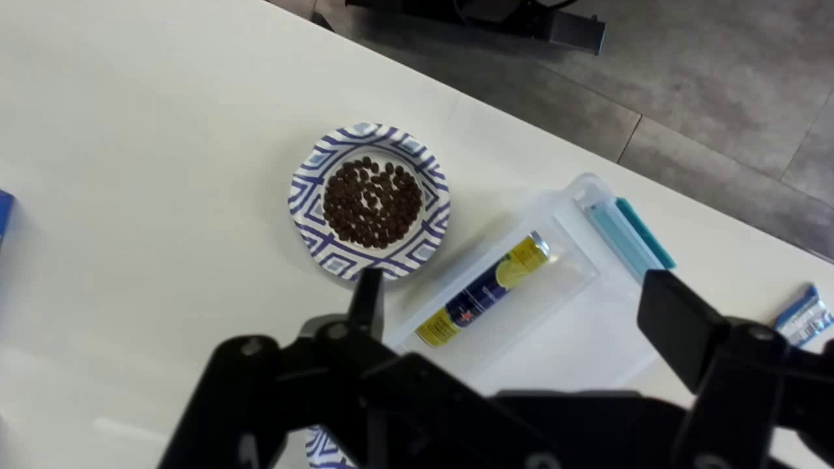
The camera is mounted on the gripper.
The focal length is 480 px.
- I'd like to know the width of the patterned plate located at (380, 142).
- 14.4 cm
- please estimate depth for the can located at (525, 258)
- 43.5 cm
